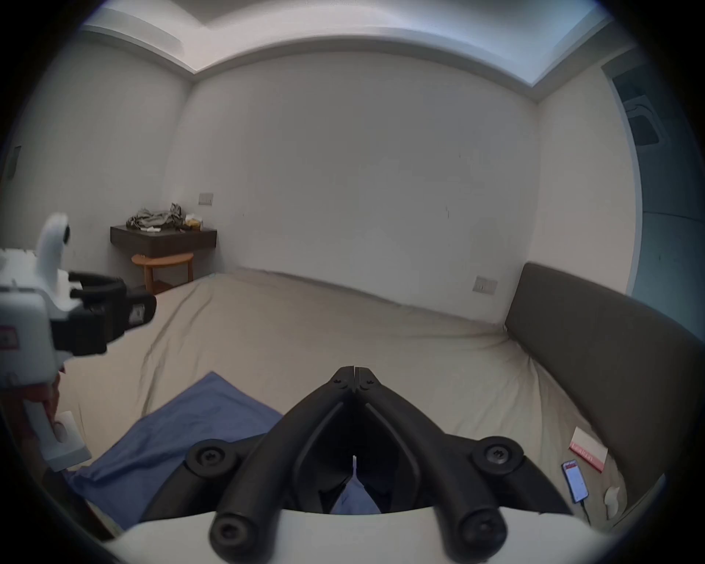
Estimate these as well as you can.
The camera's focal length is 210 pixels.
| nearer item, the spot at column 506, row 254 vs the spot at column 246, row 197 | the spot at column 506, row 254 |
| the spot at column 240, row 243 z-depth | 142 cm |
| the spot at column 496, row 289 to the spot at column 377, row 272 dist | 85 cm |
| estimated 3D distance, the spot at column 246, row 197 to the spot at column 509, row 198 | 184 cm |
